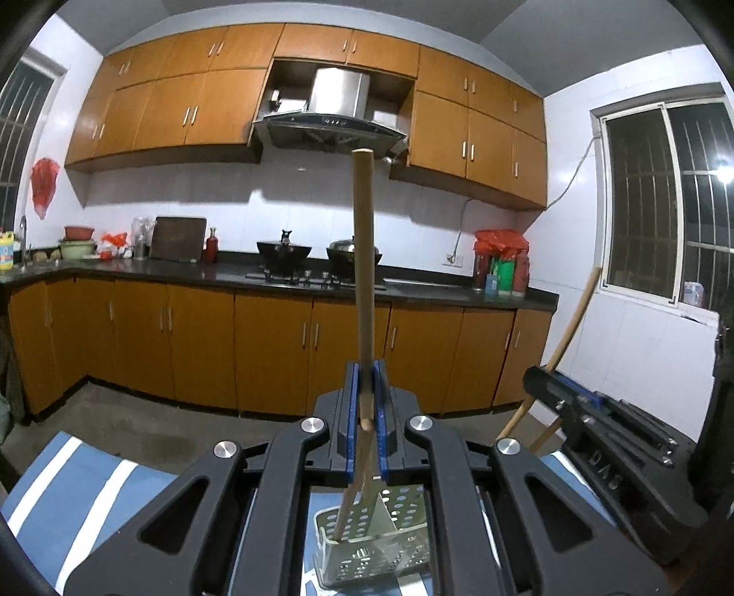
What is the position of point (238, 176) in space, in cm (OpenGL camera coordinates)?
(-86.4, 81.7, -165.3)

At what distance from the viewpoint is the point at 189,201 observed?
1.607 m

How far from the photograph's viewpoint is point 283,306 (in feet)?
4.266

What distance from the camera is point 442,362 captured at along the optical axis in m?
1.528

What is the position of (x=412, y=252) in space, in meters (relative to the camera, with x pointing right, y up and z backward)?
(0.327, 0.317, -1.975)

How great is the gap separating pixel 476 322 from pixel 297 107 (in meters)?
1.841

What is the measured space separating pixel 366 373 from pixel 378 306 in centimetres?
128.2

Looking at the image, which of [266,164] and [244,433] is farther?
[266,164]

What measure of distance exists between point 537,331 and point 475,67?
194.1 centimetres

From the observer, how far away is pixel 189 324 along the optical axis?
121.5cm

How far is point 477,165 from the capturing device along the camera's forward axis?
1572 millimetres

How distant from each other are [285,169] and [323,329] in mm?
1126

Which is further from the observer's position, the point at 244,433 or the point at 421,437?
the point at 244,433

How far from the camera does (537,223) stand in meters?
1.847

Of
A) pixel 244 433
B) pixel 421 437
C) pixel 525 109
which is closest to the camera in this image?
pixel 421 437

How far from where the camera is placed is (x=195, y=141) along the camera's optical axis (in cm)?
122.1

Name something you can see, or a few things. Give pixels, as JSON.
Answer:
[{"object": "blue-and-white striped cloth", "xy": [83, 495]}]

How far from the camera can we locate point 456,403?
5.284ft
